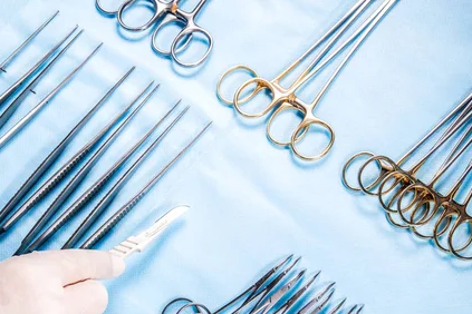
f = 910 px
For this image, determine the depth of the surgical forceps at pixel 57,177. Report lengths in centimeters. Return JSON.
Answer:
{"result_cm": 58.9}
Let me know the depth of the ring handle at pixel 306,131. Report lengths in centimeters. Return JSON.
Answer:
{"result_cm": 62.6}
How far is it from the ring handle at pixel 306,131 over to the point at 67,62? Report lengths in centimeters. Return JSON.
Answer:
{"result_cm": 17.5}
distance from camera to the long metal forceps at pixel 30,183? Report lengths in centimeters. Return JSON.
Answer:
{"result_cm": 59.1}
